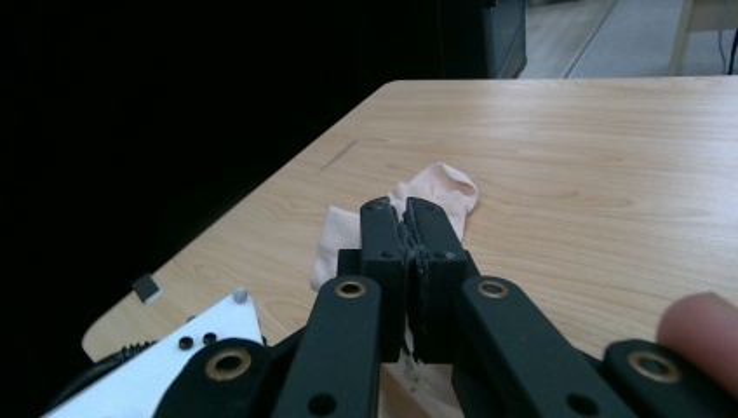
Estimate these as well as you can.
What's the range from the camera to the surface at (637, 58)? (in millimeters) 1870
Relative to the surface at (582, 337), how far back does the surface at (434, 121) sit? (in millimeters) 288
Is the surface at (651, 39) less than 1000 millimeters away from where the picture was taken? no
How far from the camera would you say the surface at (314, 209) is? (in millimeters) 443
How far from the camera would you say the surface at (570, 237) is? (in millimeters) 309
